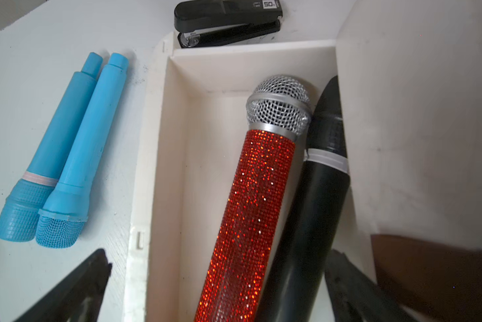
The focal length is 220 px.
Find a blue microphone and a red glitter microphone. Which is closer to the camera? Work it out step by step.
Blue microphone: pixel (64, 210), depth ~ 24.2 cm
Red glitter microphone: pixel (278, 111), depth ~ 16.5 cm
Depths: 16.5 < 24.2
Answer: red glitter microphone
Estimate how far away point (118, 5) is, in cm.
36.3
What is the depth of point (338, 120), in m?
0.164
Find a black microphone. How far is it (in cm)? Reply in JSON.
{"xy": [292, 285], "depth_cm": 14.3}
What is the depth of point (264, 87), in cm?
17.6
